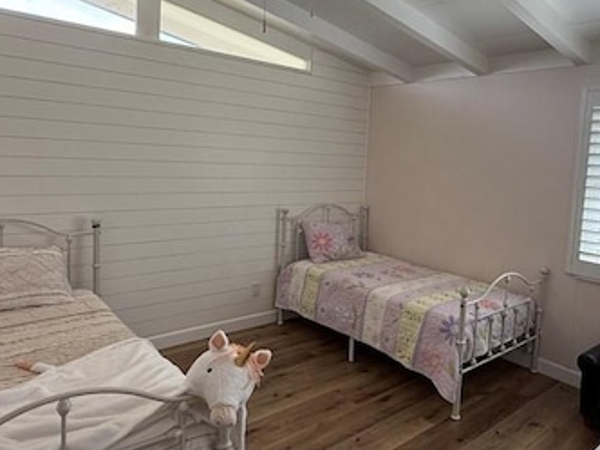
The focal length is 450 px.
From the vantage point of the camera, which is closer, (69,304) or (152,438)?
(152,438)

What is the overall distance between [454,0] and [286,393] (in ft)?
8.94

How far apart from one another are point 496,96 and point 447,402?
2285 mm

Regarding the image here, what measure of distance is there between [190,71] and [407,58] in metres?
1.85

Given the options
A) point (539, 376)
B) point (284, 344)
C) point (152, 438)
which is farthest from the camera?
point (284, 344)

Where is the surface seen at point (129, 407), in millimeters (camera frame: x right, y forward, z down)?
(-559, 1727, 615)

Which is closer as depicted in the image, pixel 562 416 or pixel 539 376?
pixel 562 416

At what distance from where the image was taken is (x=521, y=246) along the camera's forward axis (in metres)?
3.27

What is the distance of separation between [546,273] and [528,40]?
170cm

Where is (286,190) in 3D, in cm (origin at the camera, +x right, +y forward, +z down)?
(-8, 413, -33)

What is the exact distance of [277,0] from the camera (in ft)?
10.5

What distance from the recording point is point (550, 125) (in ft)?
9.91

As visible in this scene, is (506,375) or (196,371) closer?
(196,371)

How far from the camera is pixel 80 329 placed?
2540mm

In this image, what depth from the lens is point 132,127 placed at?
334cm

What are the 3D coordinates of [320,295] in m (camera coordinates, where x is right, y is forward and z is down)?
(0.21, 3.68, 0.54)

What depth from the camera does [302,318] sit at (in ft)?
14.3

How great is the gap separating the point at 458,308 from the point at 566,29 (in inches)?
75.8

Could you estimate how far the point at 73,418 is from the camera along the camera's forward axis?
5.45 ft

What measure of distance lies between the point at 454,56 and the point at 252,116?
5.56ft

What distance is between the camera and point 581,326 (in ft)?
9.76

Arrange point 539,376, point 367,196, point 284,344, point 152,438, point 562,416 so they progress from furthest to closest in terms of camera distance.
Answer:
point 367,196
point 284,344
point 539,376
point 562,416
point 152,438

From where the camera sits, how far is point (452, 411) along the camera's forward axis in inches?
108
